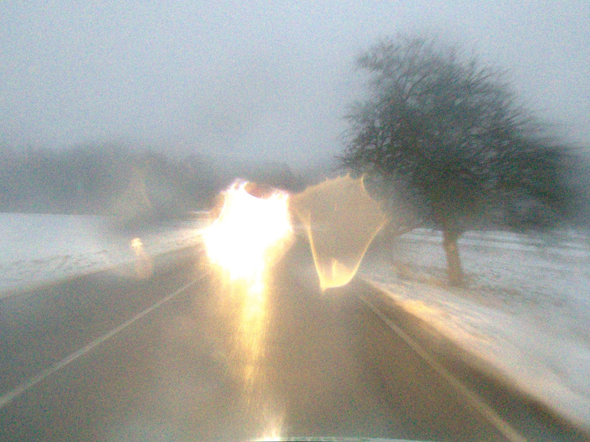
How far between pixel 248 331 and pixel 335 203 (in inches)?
771

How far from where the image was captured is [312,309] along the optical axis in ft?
35.0

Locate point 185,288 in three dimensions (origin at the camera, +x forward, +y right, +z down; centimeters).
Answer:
(1385, -254, 150)

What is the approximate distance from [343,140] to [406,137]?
2.28 metres

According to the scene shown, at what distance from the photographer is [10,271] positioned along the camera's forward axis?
1999 cm

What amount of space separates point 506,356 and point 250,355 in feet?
9.55

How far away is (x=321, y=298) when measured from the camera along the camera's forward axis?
39.7 feet

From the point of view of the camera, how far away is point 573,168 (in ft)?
61.7

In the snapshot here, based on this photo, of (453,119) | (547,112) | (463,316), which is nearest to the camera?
(463,316)

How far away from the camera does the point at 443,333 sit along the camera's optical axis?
26.9ft

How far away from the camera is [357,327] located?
28.8 ft

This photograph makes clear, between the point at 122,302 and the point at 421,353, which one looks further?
the point at 122,302

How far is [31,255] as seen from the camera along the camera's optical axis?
24.5 meters

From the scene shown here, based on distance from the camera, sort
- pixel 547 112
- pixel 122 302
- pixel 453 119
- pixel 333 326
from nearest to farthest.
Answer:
pixel 333 326 < pixel 122 302 < pixel 547 112 < pixel 453 119

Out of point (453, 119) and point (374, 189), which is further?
point (374, 189)

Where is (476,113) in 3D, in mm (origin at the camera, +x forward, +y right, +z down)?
(19041, 5806, -3280)

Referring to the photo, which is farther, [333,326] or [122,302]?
[122,302]

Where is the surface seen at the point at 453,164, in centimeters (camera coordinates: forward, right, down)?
(1969, 522, -179)

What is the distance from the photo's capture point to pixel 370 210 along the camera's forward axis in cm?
3141

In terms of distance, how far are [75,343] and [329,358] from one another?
330 cm

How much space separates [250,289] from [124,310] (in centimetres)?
341

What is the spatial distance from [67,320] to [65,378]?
11.6 ft

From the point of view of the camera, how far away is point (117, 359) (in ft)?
21.9
